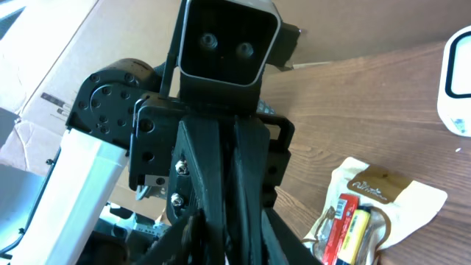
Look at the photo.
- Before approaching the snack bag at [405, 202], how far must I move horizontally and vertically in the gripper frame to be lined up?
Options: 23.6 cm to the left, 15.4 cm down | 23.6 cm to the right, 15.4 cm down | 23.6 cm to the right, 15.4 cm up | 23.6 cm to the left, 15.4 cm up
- 23.6 cm to the right, 15.4 cm down
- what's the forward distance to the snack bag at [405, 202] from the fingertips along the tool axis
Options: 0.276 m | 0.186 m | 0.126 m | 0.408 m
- 0.186 m
